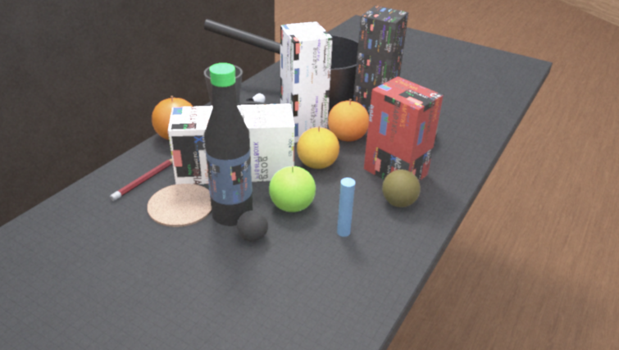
Question: Of the two, the bottle at (x=227, y=151) and the box at (x=379, y=51), which one is farther back? Answer in a sentence.
Answer: Checking the bottle at (x=227, y=151) against the box at (x=379, y=51), the farther from the camera turns out to be the box.

Question: In this picture, how far from the camera is the coaster at (x=179, y=205) in inches? Answer in a sentence.
Answer: As far as I can tell, the coaster at (x=179, y=205) is 32 in from the camera.

Question: How far into the scene is the point at (x=157, y=206), counting from the camera in inches? Answer in a sentence.
Answer: Measured from the camera, the point at (x=157, y=206) is 31 in away.

Question: Are the camera and the cylinder at (x=345, y=206) separated by more than 61 in?
Answer: no

Question: what depth is the point at (x=406, y=43) at
Report lengths in inches. Tell me briefly.
Answer: The depth of the point at (x=406, y=43) is 53 in.

Question: Pick the nearer of the point at (x=225, y=347) and the point at (x=402, y=88). Answer in a sentence.
Answer: In the comparison between the point at (x=225, y=347) and the point at (x=402, y=88), the closer to the camera is the point at (x=225, y=347).

